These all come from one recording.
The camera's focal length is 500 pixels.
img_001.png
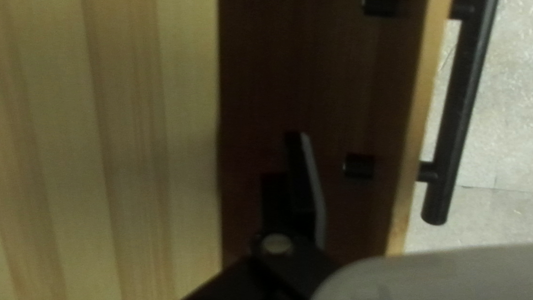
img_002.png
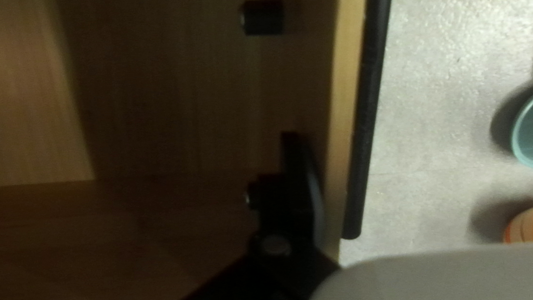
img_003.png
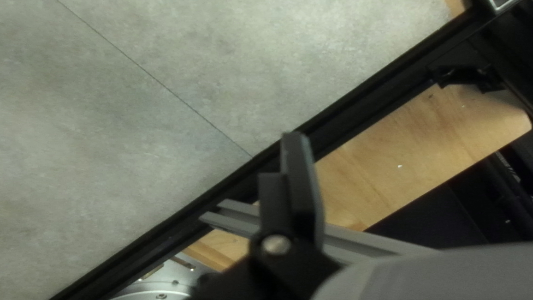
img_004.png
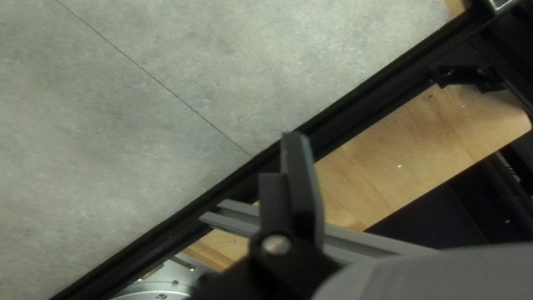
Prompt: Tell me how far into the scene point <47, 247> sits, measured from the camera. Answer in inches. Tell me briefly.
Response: Point <47, 247> sits 14.5 in from the camera.

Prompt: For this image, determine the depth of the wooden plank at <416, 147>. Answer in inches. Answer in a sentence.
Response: The depth at the wooden plank at <416, 147> is 14.9 in.

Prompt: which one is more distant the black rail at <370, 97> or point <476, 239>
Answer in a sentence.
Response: In this photo, of the black rail at <370, 97> and point <476, 239>, the more distant one is point <476, 239>.

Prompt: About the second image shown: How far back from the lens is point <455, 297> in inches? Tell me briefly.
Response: Point <455, 297> has a depth from the camera of 3.0 in.

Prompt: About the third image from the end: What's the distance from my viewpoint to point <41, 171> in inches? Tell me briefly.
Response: Point <41, 171> lies at roughly 10.1 in from the camera.

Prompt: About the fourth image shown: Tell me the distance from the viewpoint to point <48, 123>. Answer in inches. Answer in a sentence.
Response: From where the picture was taken, point <48, 123> is about 11.6 in away.

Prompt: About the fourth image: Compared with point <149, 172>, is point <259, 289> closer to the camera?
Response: yes

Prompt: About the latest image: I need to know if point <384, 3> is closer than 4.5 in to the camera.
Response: no

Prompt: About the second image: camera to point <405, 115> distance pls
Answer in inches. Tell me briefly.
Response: Looking through the camera, point <405, 115> is about 11.3 in away.

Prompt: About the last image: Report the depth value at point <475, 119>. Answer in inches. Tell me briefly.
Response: The camera is separated from point <475, 119> by 14.5 in.

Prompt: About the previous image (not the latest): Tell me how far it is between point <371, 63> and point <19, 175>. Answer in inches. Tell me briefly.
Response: From point <371, 63> to point <19, 175> it is 9.2 in.

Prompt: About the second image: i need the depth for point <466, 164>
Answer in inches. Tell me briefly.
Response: In camera coordinates, point <466, 164> has a depth of 12.2 in.

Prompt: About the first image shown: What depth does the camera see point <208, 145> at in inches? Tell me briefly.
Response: Measured from the camera, point <208, 145> is 5.9 in away.

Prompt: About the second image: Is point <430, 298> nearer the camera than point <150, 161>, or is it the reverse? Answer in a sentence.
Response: Of point <430, 298> and point <150, 161>, nearest the camera position is point <430, 298>.

